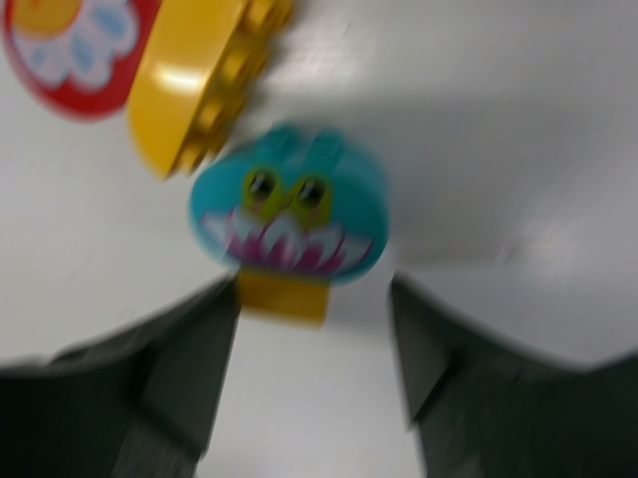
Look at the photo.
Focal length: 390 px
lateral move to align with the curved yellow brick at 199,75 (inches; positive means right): -1.1
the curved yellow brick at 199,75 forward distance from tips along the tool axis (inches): 0.7
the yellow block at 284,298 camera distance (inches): 5.0
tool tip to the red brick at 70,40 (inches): 4.2
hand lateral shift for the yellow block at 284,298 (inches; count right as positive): -0.3
